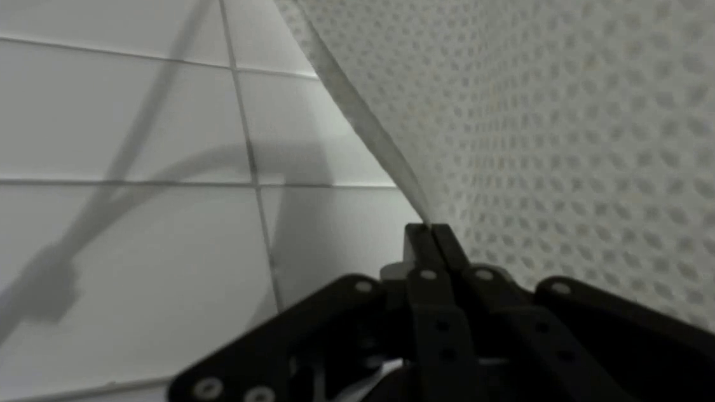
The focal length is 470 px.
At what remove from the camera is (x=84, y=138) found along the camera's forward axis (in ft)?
0.594

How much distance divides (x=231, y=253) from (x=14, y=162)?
8.1 cm

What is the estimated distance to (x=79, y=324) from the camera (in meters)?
0.140

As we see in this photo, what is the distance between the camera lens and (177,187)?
18.4cm

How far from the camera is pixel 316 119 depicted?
244mm

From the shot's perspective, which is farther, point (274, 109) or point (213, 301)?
point (274, 109)

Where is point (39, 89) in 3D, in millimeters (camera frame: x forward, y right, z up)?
(186, -127, 45)

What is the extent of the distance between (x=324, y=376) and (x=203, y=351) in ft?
0.199

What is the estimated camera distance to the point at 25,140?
170 mm

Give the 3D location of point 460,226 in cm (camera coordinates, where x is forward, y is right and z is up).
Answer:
(18.1, 4.0, -1.0)

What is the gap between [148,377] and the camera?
139 millimetres

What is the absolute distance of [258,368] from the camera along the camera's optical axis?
89mm

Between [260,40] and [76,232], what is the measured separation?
15.3 centimetres

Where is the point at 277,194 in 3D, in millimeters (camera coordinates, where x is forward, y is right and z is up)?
(204, -35, 3)

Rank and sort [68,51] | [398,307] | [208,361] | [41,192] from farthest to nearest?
1. [68,51]
2. [41,192]
3. [398,307]
4. [208,361]

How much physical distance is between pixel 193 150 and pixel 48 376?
0.333 feet

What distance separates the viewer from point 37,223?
15.2cm

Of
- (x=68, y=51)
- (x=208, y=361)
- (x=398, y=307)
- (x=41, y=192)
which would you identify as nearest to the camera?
(x=208, y=361)

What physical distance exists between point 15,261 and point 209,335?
0.064 m

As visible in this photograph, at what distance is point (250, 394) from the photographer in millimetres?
84

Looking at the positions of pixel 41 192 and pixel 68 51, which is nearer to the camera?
pixel 41 192

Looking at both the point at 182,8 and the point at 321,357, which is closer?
the point at 321,357
